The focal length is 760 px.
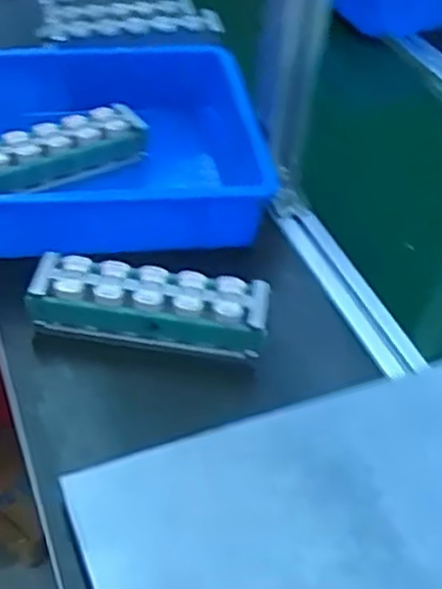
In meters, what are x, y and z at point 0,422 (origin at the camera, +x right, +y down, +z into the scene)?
(-0.368, 0.214, 1.250)

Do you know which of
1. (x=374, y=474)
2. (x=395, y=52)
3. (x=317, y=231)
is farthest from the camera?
(x=395, y=52)

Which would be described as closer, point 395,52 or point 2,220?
point 2,220

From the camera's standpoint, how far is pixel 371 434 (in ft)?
1.829

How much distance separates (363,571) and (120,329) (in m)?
0.271

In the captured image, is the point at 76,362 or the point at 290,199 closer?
the point at 76,362

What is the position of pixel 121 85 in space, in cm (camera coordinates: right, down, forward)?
(-11.5, -24.1, 88.0)

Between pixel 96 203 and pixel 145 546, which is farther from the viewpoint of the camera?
pixel 96 203

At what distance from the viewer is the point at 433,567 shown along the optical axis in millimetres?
492

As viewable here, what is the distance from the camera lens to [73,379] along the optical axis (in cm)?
63.4

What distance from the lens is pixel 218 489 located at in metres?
0.513

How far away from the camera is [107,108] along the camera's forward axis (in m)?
0.809

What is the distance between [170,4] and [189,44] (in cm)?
18.9

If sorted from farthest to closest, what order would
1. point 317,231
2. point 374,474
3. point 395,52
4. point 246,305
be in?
point 395,52 → point 317,231 → point 246,305 → point 374,474

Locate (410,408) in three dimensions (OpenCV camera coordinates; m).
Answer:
(0.143, 0.086, 0.575)

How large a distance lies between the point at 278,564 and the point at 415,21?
937 millimetres

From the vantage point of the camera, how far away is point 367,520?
0.513 meters

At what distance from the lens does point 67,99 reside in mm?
861

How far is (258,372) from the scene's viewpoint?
0.621m

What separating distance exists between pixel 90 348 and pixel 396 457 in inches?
10.42

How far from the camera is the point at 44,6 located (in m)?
1.028

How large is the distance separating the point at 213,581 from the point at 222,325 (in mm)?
210

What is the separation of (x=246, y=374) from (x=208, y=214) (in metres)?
0.158
